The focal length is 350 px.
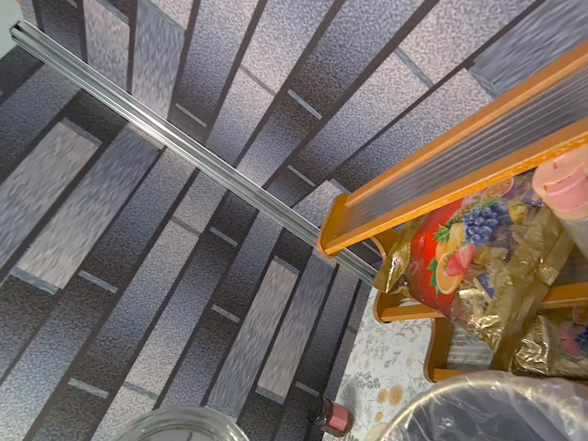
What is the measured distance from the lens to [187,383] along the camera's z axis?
739 millimetres

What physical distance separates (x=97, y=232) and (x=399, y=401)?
2.208ft

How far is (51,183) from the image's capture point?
0.734 metres

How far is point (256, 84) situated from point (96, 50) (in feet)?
1.122

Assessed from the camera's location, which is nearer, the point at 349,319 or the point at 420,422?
the point at 420,422

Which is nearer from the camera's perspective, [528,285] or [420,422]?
[420,422]

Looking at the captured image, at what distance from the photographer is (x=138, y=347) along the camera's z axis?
0.719 meters

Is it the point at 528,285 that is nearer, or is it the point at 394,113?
the point at 528,285

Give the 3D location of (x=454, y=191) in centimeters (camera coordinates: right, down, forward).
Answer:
(15.4, -2.5, 33.0)

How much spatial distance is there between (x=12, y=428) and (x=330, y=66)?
768 mm

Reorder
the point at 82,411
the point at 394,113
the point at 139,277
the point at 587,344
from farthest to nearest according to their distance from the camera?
the point at 139,277 > the point at 82,411 > the point at 394,113 > the point at 587,344

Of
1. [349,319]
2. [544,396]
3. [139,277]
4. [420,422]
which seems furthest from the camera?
[349,319]

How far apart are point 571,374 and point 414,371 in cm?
29.3

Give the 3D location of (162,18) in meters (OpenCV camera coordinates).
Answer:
(-0.208, -0.300, 0.628)

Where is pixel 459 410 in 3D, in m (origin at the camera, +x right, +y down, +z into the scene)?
(0.127, 0.136, 0.248)

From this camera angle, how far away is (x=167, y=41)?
0.661 metres

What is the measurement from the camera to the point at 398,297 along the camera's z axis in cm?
55.5

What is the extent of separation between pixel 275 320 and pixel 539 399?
0.712 metres

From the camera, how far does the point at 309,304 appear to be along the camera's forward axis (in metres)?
0.915

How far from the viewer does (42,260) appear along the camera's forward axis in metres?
0.693

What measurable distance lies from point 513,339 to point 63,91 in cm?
89.4

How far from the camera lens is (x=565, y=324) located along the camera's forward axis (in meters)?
0.402

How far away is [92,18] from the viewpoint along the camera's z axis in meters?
0.694
